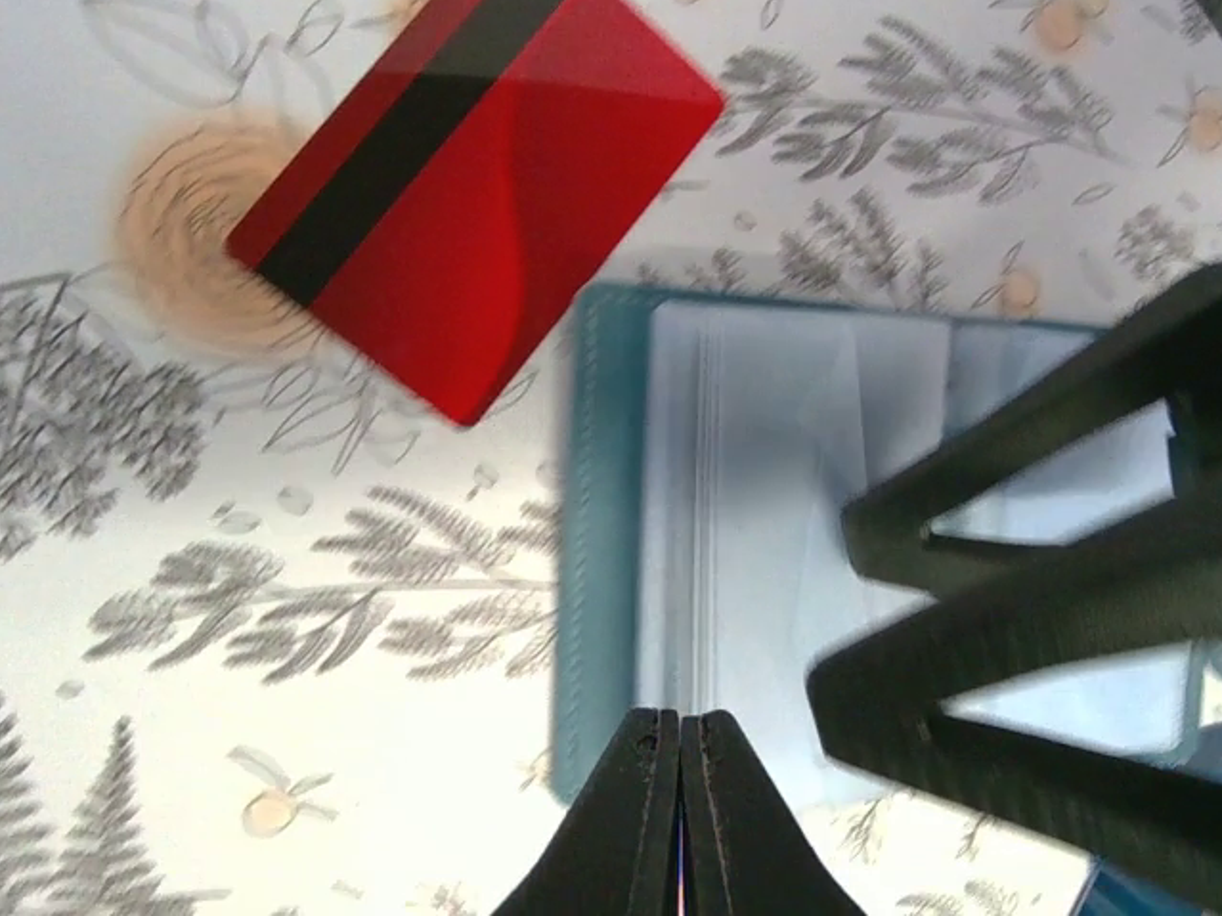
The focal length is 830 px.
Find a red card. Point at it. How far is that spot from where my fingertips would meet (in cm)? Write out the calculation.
Where the fingertips would meet: pixel (684, 754), depth: about 9.5 cm
Red card: pixel (454, 203), depth: about 15.4 cm
Ahead = object depth - fingertip depth = 15.4 - 9.5 = 5.9 cm
Right of the fingertips: about -4.2 cm
Down from the fingertips: about -8.1 cm
Total distance = sqrt(ahead^2 + right^2 + down^2) = sqrt(5.9^2 + (-4.2)^2 + (-8.1)^2) = 10.9 cm
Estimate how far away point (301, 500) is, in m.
0.150
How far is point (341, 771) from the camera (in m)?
0.155
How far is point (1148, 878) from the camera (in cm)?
9.7
